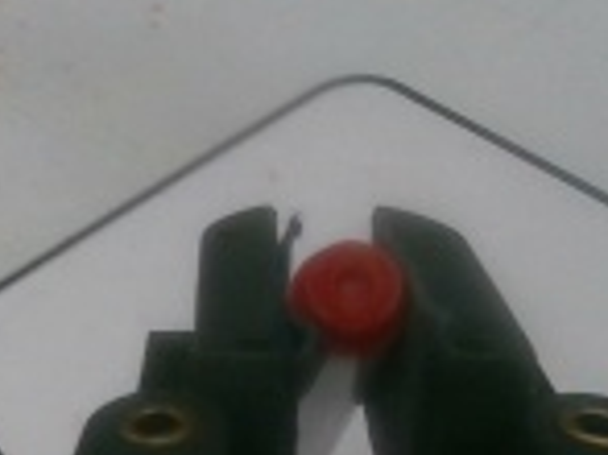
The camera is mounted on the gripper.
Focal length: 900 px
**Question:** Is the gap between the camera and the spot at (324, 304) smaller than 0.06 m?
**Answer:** no

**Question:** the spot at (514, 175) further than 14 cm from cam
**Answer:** yes

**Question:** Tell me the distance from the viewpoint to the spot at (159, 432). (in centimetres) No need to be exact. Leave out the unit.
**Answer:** 7

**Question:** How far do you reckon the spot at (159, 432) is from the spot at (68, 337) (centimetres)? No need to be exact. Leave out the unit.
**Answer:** 16

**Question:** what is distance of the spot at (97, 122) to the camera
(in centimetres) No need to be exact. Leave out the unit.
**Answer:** 29

